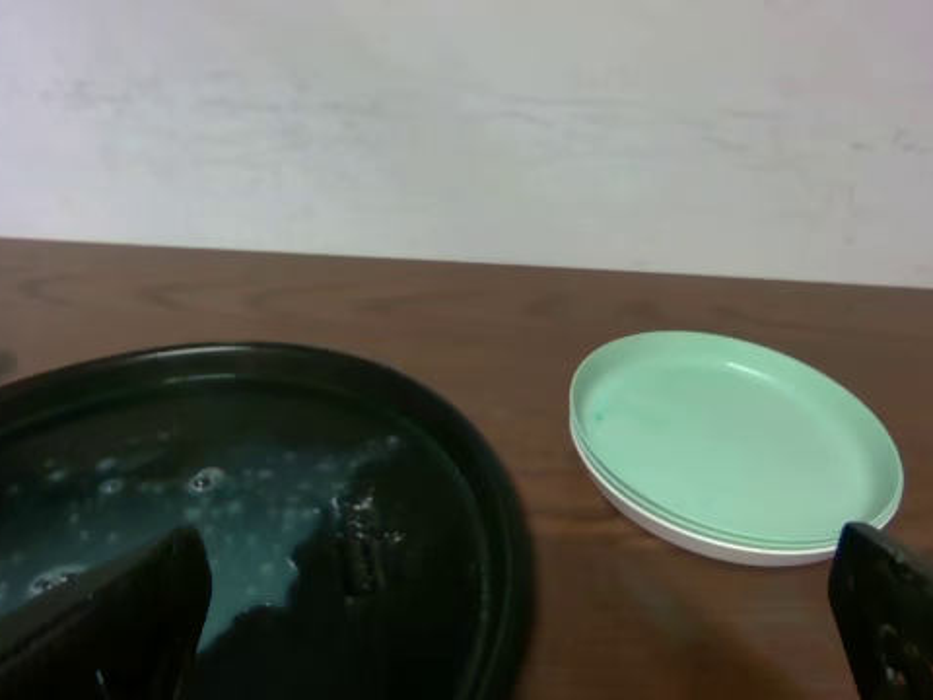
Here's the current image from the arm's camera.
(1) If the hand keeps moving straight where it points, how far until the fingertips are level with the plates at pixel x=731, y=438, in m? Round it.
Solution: 0.25
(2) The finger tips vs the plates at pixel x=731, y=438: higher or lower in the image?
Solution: lower
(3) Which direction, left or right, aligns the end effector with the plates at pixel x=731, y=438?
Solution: right
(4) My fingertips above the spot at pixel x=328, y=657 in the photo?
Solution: yes
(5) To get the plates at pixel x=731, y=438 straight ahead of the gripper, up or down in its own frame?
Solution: down
